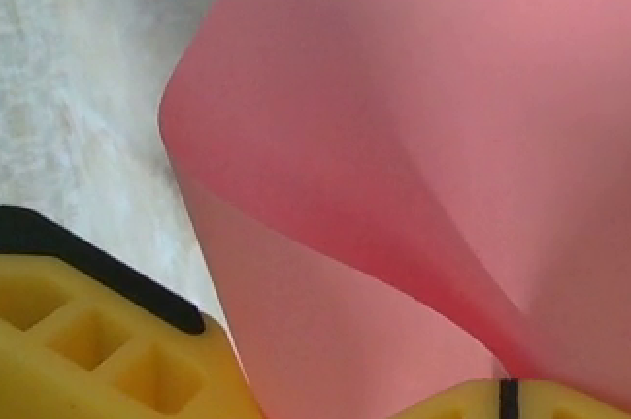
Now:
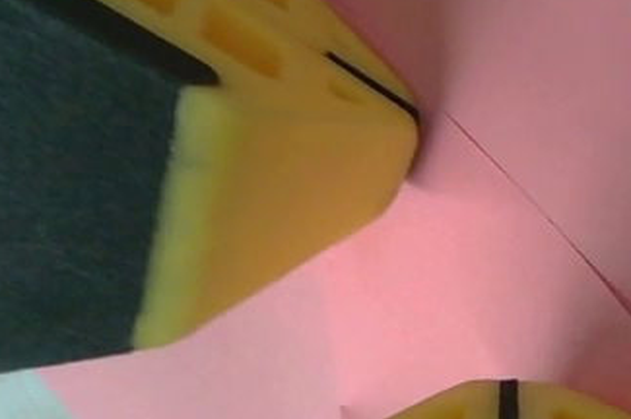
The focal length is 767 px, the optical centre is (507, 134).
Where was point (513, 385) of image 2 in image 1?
on the gripper
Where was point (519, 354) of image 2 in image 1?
out of view
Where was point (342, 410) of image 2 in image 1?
out of view
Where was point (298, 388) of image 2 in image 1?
out of view
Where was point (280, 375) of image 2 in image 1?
out of view
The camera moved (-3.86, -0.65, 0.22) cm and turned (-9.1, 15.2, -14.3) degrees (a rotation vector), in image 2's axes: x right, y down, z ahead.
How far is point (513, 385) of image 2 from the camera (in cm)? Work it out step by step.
In image 1: it moves with the camera, so can't triangulate
Depth ≈ 8.8 cm
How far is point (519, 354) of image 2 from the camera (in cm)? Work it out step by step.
In image 1: out of view, so can't triangulate
Depth ≈ 10.5 cm
